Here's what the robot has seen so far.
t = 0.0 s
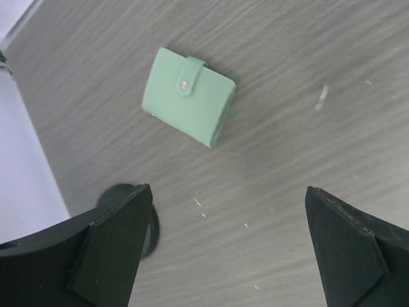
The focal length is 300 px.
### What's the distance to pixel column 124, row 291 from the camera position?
roughly 115 mm

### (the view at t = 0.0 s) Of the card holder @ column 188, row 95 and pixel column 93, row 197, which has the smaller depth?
the card holder @ column 188, row 95

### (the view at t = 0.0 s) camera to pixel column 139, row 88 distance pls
roughly 387 mm

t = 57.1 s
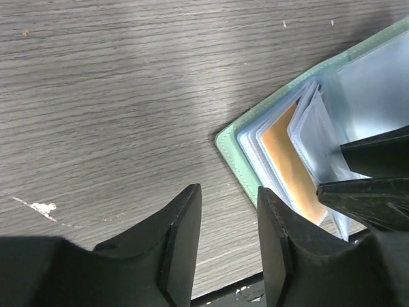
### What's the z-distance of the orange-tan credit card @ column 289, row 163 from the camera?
roughly 180 mm

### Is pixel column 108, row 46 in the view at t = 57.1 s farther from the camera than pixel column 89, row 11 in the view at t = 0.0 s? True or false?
false

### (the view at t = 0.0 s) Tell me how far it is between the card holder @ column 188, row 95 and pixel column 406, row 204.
roughly 238 mm

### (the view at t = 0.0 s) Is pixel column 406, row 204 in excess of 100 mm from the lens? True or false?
true

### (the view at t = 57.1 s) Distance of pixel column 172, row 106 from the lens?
roughly 164 mm

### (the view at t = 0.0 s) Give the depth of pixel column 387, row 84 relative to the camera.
roughly 239 mm

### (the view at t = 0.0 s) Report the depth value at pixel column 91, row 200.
roughly 464 mm

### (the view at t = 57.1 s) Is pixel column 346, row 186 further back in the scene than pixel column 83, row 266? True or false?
true

